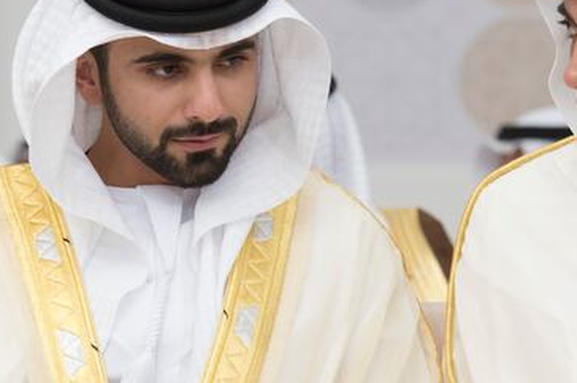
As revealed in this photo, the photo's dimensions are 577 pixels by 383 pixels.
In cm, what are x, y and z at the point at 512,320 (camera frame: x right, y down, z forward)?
(40, 23, 815)

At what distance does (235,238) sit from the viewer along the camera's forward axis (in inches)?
328

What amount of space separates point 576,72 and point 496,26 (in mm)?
9559

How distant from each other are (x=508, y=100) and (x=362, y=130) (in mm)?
609

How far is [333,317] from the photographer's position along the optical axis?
8255 millimetres

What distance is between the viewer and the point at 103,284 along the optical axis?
8.33 metres

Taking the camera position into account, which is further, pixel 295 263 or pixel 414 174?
pixel 414 174

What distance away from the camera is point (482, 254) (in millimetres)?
8329

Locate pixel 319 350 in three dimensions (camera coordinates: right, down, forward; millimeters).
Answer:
(56, 289, 8224)

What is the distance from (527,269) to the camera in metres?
8.19

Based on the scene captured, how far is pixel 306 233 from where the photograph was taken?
8.45 metres

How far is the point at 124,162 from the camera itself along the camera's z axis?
8.52m

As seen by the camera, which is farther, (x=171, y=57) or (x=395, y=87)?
(x=395, y=87)

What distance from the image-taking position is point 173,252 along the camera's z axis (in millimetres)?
8398

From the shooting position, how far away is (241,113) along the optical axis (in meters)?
8.36

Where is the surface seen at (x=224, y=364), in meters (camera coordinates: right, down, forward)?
(-0.11, 0.31, 8.10)

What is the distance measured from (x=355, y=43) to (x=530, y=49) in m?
0.71

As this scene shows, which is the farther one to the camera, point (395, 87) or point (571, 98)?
point (395, 87)

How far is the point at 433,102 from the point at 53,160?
938 centimetres

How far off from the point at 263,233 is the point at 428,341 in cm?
39

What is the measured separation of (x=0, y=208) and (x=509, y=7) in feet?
30.6
